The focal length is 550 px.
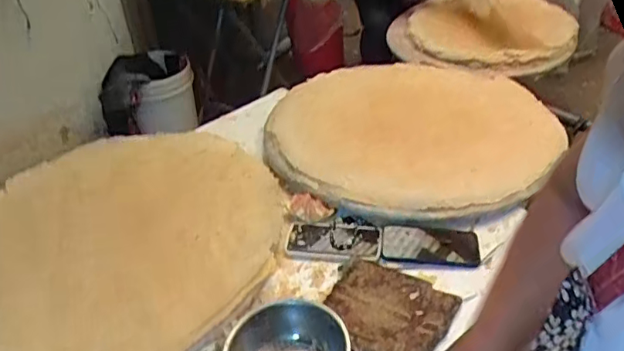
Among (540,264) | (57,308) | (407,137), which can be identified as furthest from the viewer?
(407,137)

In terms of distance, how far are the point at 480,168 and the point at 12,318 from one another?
0.870 metres

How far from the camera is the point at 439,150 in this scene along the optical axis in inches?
44.68

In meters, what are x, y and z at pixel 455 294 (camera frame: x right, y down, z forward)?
(0.221, 0.184, 0.850)

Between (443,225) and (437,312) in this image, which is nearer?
(437,312)

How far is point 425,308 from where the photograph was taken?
2.738ft

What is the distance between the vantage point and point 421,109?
49.72 inches

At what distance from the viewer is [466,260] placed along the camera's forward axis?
3.044ft

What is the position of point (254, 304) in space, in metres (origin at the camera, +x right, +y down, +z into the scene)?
(-0.092, 0.207, 0.882)

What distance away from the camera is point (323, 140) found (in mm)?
1131

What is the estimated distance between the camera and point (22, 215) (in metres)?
1.058

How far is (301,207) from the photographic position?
3.340 feet

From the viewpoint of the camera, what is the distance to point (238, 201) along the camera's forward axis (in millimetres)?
1063

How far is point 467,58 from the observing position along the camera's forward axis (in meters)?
2.027

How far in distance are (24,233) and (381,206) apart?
0.671 metres

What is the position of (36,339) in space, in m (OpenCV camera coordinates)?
(-0.437, 0.261, 0.876)

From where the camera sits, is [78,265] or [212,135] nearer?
[78,265]

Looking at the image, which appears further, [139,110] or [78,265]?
[139,110]

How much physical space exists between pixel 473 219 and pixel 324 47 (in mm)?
1730

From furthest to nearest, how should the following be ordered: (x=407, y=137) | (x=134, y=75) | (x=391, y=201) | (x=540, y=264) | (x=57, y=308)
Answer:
(x=134, y=75)
(x=407, y=137)
(x=391, y=201)
(x=57, y=308)
(x=540, y=264)

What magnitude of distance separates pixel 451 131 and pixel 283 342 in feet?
2.040

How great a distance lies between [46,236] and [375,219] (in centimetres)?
61.9

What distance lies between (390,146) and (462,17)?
3.925ft
